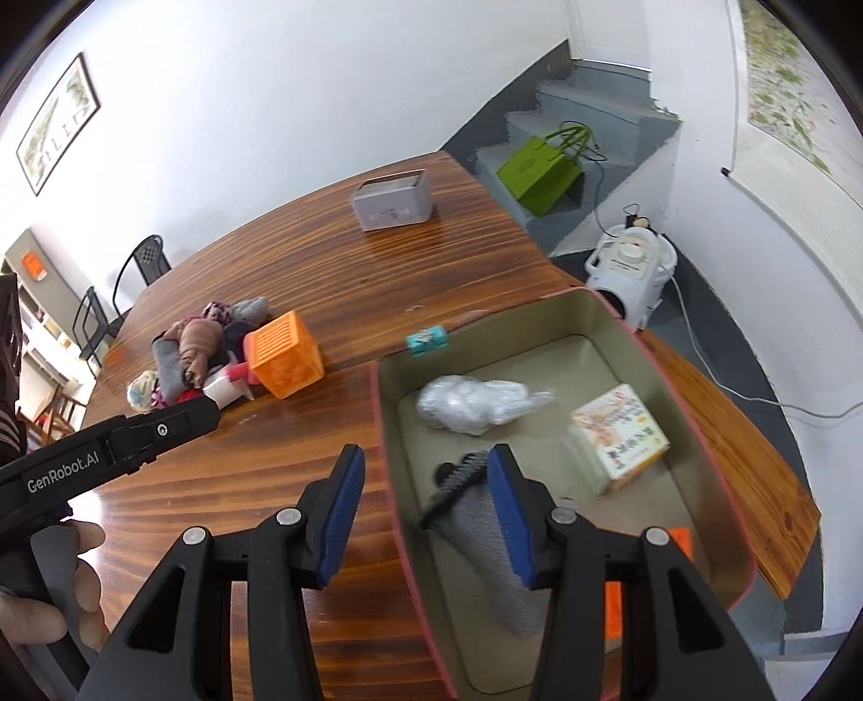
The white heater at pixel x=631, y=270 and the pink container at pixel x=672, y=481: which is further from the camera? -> The white heater.
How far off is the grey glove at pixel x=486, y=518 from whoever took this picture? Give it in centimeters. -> 15.7 cm.
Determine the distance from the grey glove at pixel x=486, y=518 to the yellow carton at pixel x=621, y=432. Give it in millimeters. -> 92 mm.
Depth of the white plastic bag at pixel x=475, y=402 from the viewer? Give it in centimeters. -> 20.9 cm.
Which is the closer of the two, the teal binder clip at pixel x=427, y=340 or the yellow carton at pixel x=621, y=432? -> The yellow carton.
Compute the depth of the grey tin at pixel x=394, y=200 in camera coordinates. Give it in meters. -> 0.423 m.
